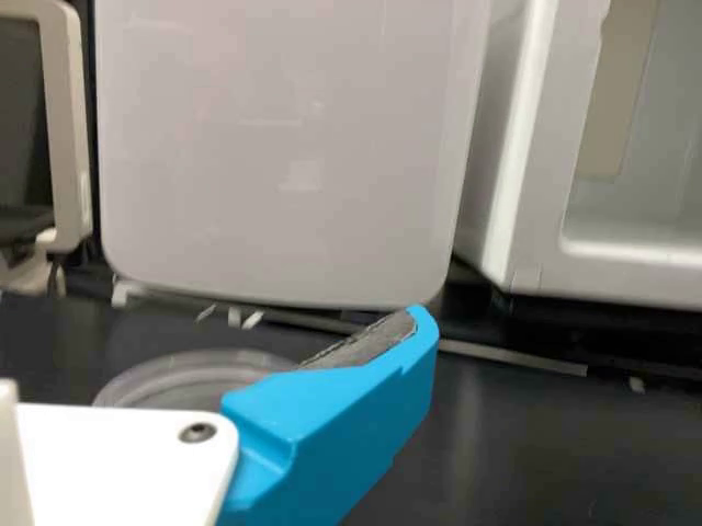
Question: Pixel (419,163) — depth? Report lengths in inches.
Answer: 14.6 in.

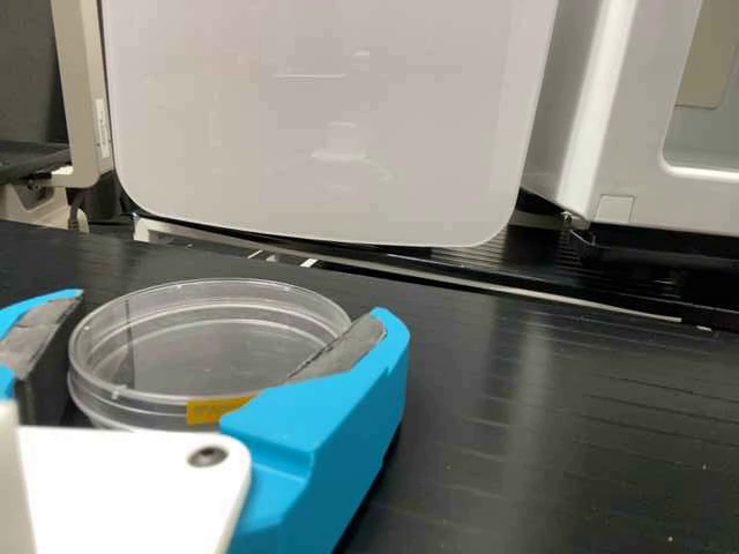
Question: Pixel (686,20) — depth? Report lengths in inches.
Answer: 11.2 in.

